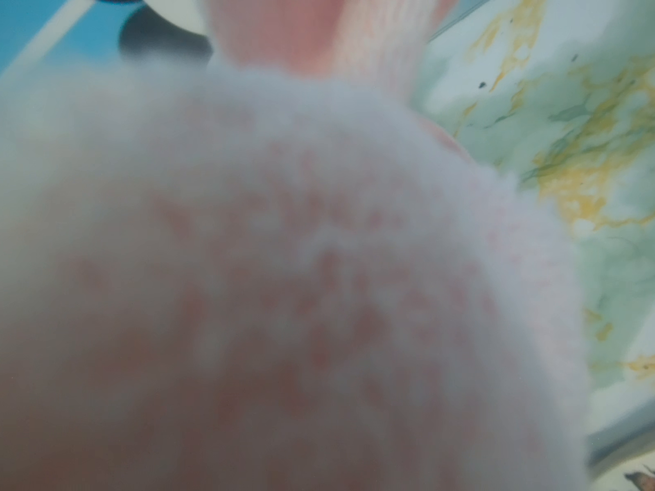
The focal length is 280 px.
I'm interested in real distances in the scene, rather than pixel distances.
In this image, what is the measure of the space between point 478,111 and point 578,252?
0.065 m

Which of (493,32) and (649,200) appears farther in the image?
(493,32)

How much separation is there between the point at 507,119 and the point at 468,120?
0.015 m

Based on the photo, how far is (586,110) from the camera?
0.099 metres

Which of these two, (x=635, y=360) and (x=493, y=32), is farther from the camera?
(x=493, y=32)

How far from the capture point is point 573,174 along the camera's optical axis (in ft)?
0.327

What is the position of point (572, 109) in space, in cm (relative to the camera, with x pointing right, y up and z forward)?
(9.5, 4.9, 10.1)

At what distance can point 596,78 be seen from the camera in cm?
9.9

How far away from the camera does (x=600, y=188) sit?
9.7 cm

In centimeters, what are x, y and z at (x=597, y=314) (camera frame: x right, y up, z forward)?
(9.9, -2.4, 9.6)

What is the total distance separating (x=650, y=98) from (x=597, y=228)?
0.047 m

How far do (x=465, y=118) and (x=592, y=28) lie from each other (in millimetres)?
54

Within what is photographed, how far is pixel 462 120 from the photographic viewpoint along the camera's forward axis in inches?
4.54

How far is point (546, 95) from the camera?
10.4cm

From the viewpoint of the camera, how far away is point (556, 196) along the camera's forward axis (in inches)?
3.98

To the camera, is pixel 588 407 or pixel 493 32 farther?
pixel 493 32

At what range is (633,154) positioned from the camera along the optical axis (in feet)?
0.307

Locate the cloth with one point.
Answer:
(278, 255)
